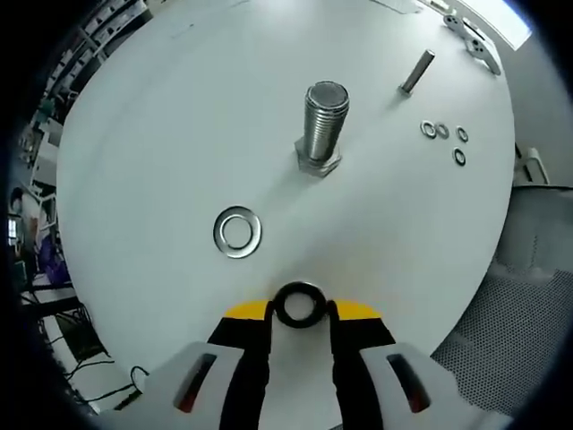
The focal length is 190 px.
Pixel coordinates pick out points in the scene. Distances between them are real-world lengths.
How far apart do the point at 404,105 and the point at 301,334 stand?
218 millimetres

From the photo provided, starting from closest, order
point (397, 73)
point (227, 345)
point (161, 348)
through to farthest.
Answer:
point (227, 345), point (161, 348), point (397, 73)

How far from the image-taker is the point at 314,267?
0.412 ft

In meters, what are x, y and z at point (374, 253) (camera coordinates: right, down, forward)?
(0.055, 0.025, 0.126)

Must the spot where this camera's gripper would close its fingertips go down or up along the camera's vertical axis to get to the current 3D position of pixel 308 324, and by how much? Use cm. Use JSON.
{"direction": "down", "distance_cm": 2.5}

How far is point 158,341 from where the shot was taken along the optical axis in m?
0.12

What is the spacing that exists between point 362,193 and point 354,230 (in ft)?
0.09

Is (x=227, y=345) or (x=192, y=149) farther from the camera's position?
(x=192, y=149)

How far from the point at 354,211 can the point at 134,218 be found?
0.640 feet

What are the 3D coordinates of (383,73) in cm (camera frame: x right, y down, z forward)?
(9.0, -15.3, 14.1)

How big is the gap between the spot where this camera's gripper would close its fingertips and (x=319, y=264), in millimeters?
26

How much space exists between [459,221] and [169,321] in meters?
0.28

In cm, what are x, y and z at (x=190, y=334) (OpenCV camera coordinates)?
(-9.3, 10.0, 12.2)

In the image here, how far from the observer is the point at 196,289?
12.5cm

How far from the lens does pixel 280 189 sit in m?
0.13

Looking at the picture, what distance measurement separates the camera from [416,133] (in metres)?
0.13

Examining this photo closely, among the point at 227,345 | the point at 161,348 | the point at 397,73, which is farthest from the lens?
the point at 397,73

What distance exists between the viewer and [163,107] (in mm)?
142

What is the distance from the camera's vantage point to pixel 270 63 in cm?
14.4

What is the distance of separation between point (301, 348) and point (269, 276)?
0.06 m

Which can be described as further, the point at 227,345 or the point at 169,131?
the point at 169,131

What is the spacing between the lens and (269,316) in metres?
0.09

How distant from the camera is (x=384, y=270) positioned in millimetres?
124

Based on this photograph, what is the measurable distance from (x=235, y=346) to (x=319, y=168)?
11.4 cm

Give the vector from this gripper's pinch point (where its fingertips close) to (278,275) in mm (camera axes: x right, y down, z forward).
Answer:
(-10, -11, 1)

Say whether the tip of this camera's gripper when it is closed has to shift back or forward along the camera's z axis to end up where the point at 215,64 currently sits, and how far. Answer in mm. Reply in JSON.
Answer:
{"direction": "forward", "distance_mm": 22}
